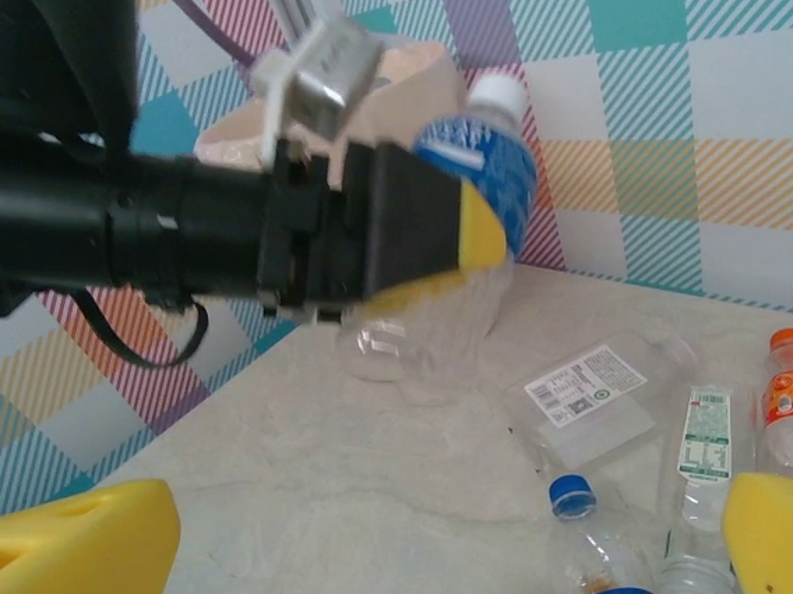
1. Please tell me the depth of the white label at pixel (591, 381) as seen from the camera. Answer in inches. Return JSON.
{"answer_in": 18.0}
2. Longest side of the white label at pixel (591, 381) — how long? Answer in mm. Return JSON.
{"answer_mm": 83}
